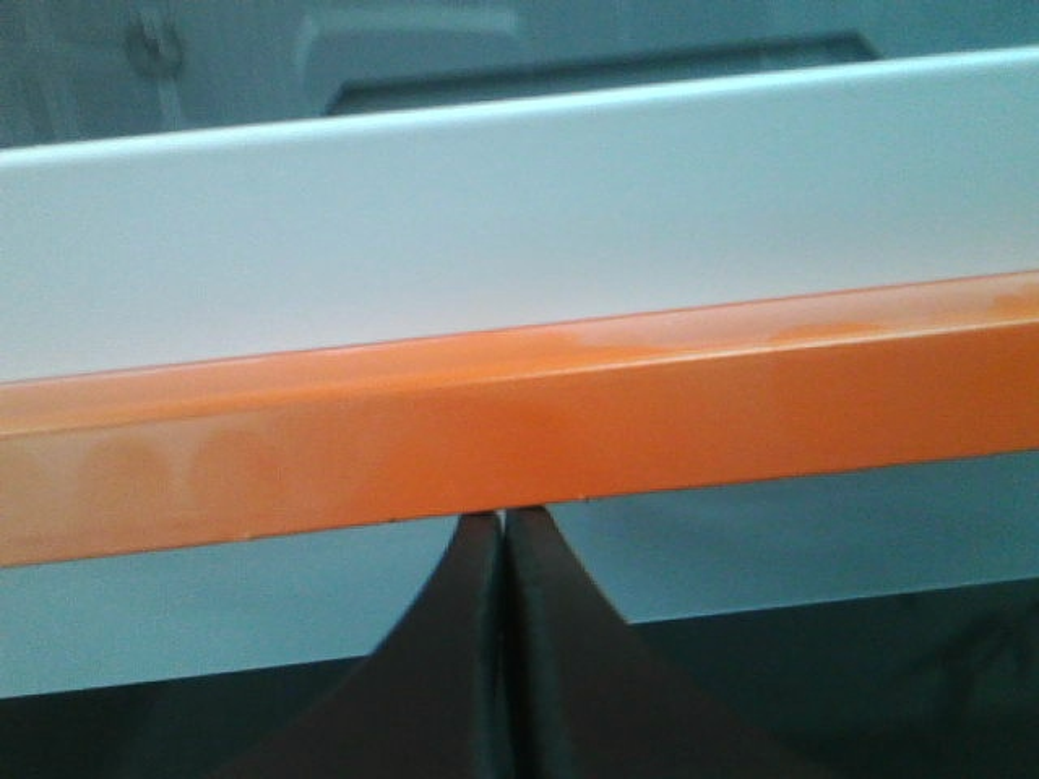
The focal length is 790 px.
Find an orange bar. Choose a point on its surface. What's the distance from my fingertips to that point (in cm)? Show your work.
Where the fingertips would meet: pixel (503, 552), depth: about 12.0 cm
Orange bar: pixel (179, 455), depth: about 11.1 cm
Forward = object depth - fingertip depth = 11.1 - 12.0 = -0.9 cm
Right of the fingertips: about -4.5 cm
Down from the fingertips: about -1.6 cm
Straight-line distance = sqrt(forward^2 + right^2 + down^2) = sqrt((-0.9)^2 + (-4.5)^2 + (-1.6)^2) = 4.9 cm
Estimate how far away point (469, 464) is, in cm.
11.0
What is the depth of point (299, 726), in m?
0.06
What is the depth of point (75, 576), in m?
0.17
